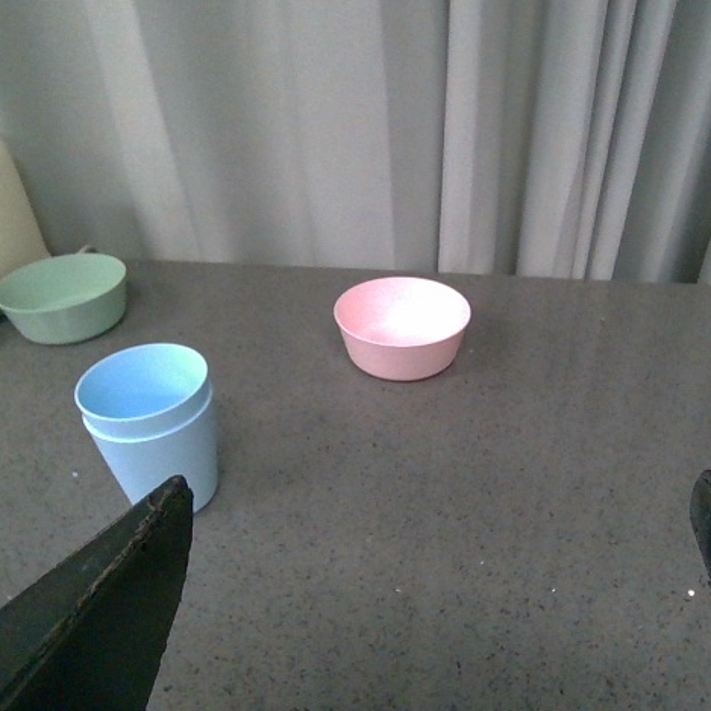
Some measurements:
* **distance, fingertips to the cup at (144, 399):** 354 mm.
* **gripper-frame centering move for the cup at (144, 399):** 175 mm left, 162 mm down.
